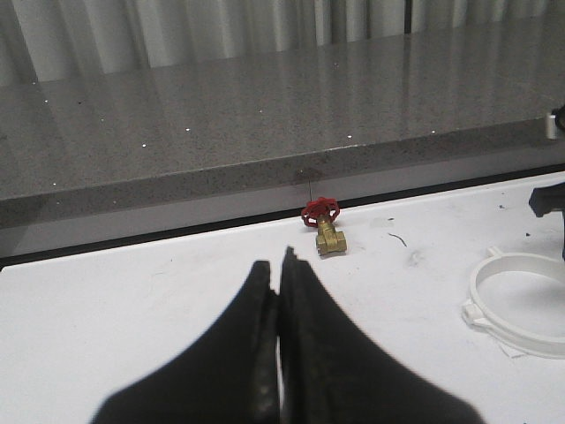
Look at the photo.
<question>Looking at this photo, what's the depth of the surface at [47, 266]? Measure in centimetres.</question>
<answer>57.1 cm or so.</answer>
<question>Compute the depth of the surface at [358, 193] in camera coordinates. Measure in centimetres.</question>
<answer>Roughly 61.9 cm from the viewpoint.</answer>
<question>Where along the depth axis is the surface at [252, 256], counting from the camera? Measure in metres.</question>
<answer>That's 0.546 m.</answer>
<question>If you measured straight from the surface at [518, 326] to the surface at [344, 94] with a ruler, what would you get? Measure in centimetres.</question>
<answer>Approximately 48.5 cm.</answer>
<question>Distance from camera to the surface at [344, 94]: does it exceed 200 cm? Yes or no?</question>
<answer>No.</answer>
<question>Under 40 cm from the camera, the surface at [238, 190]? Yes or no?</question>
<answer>No.</answer>
